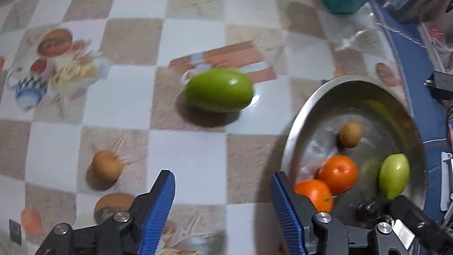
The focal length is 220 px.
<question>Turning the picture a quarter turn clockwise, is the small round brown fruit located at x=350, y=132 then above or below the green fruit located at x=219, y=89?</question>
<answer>below</answer>
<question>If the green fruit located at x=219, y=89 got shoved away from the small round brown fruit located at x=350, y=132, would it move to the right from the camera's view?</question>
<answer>no</answer>
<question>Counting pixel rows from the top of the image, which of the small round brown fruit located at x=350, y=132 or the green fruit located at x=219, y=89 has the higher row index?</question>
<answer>the small round brown fruit</answer>
